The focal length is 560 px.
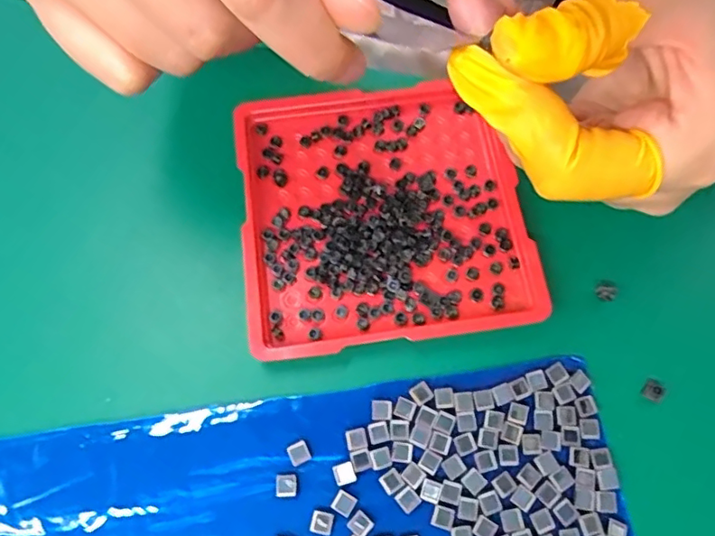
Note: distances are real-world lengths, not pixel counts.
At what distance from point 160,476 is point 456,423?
9.4 centimetres

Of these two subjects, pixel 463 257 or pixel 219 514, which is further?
pixel 463 257

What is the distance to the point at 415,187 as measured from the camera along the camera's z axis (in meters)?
0.21

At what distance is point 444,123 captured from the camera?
222mm

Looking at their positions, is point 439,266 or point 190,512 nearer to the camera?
point 190,512

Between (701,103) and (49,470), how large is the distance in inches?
8.49

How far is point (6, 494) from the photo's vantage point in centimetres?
17.5

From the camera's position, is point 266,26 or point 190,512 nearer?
point 266,26

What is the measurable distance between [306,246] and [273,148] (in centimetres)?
4.4

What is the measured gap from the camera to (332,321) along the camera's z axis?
0.635ft

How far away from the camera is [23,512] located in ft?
0.57

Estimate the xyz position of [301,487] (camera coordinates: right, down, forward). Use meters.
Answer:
(-0.017, 0.068, 0.174)

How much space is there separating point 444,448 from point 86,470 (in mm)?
111

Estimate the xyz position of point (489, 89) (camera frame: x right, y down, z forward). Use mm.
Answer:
(34, -46, 145)

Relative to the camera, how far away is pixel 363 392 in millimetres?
183

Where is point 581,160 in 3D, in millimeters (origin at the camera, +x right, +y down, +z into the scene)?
(57, -28, 142)

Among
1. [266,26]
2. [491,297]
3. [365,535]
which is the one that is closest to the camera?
[266,26]

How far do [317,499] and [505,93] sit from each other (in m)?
0.13

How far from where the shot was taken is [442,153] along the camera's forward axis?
0.710 feet

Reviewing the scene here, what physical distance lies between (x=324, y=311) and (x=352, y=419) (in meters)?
0.04

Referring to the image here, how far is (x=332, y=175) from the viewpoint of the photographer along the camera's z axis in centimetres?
21.3

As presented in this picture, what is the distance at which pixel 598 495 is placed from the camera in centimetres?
17.0

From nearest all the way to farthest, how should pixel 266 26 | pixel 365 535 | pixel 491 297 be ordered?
pixel 266 26 → pixel 365 535 → pixel 491 297
